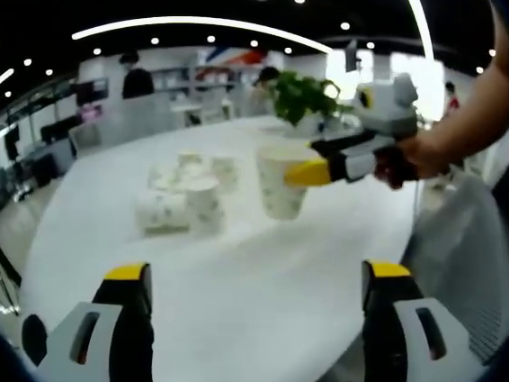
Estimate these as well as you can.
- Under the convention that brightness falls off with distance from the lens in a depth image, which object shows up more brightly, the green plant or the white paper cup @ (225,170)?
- The white paper cup.
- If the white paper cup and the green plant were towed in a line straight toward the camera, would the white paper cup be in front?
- Yes.
